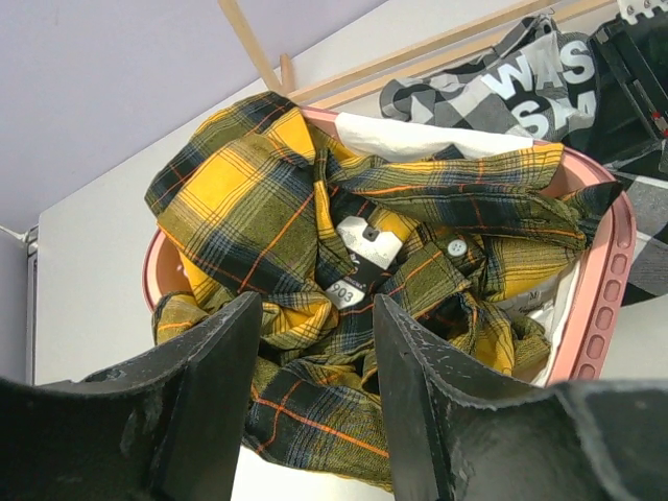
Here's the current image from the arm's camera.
**Do you have the basket in sight?**
Yes.

